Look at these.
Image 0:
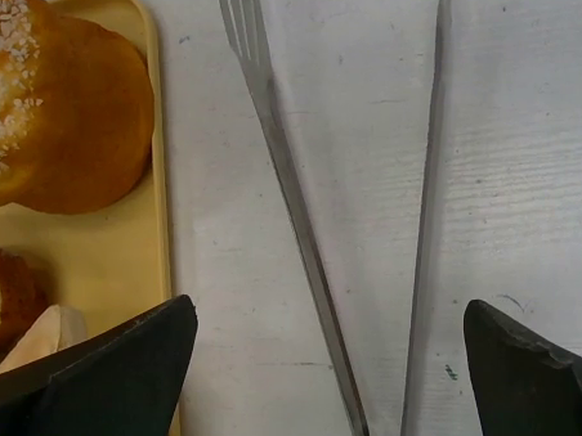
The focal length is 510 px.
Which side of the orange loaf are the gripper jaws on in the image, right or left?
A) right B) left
A
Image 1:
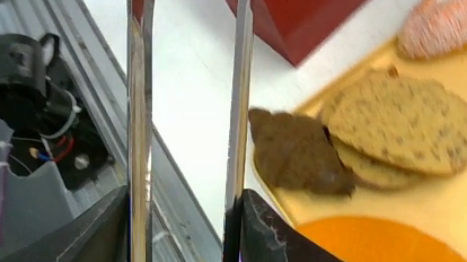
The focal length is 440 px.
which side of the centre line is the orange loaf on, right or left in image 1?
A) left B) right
B
